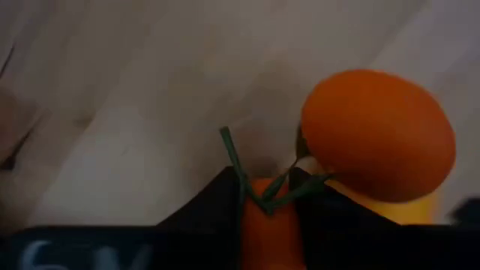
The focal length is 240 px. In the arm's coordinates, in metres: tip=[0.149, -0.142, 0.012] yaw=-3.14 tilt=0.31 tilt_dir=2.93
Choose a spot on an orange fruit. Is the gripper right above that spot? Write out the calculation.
Orange fruit: at (272, 251)
Where the gripper would land: (241, 148)
Offset right in the picture ≈ -0.010 m (measured in the arm's xy plane; from this camera angle, the point appears right of the landing spot)
Offset up in the picture ≈ -0.006 m
Picture right, in the arm's axes = (cos(yaw), sin(yaw)) = (cos(-3.14), sin(-3.14)) = (-1.000, -0.002)
Picture up, in the arm's axes = (-sin(yaw), cos(yaw)) = (0.002, -1.000)
Move = offset right × picture right + offset up × picture up = -0.010 × (-1.000, -0.002) + (-0.006) × (0.002, -1.000) = (0.010, 0.006) m
New position = tip + move = (0.149, -0.142) + (0.010, 0.006) = (0.159, -0.136) m
Distance to move = √(0.010² + 0.006²) = 0.012 m
Lined up (within 0.02 m)? 0.012 < 0.02, so yes
